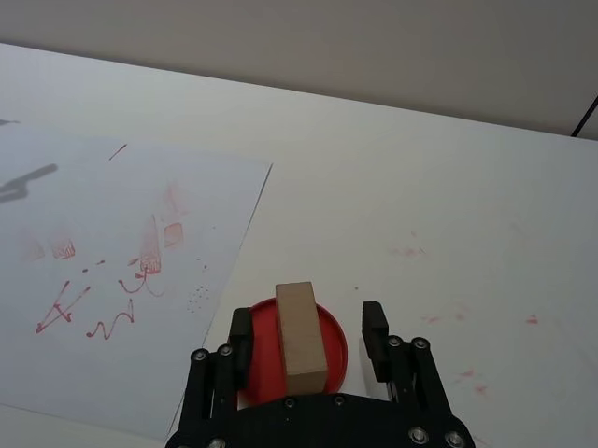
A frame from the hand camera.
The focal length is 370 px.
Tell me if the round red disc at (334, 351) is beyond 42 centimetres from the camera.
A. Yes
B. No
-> B.
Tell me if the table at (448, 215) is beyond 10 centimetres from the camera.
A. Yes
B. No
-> A.
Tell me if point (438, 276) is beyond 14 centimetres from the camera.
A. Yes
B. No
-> A.
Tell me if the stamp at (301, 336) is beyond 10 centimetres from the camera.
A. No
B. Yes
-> B.
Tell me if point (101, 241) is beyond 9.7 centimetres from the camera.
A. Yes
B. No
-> A.
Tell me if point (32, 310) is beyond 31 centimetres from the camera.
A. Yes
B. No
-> B.
